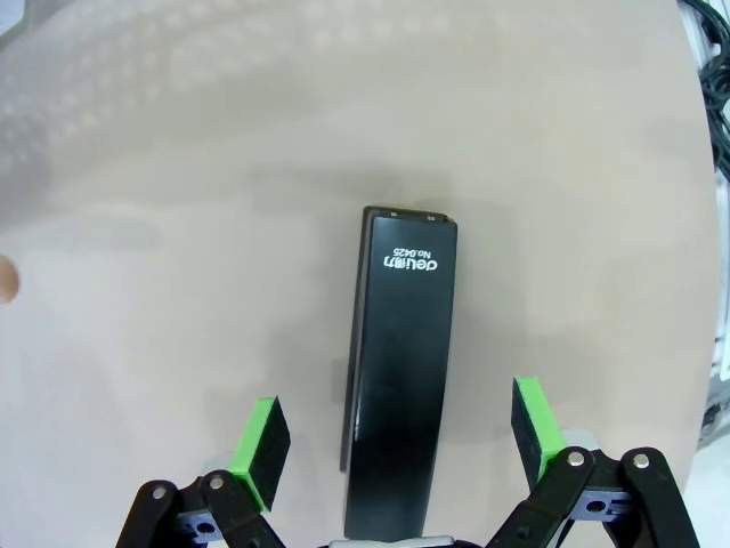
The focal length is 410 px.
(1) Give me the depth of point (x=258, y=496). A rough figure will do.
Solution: about 11 cm
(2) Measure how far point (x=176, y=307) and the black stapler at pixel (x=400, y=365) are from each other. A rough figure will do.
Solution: about 10 cm
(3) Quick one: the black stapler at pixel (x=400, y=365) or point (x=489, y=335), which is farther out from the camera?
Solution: point (x=489, y=335)
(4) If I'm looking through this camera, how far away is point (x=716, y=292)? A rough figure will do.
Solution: about 17 cm
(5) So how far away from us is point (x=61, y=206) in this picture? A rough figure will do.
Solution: about 16 cm
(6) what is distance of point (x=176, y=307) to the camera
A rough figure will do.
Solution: about 17 cm
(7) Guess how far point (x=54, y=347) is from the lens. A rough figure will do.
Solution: about 17 cm
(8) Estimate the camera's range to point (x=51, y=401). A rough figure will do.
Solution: about 18 cm
